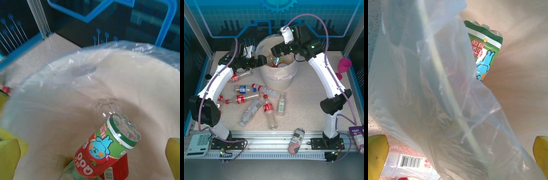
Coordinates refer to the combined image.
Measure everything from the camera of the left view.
The side offset from the fingertips to the bin at column 164, row 94 works out to 11 centimetres right.
The straight-line distance between the gripper tips and the red-and-green labelled bottle at column 106, row 152 is 15 centimetres.
The axial distance from the jaws to the bin at column 164, row 94 is 13 centimetres.
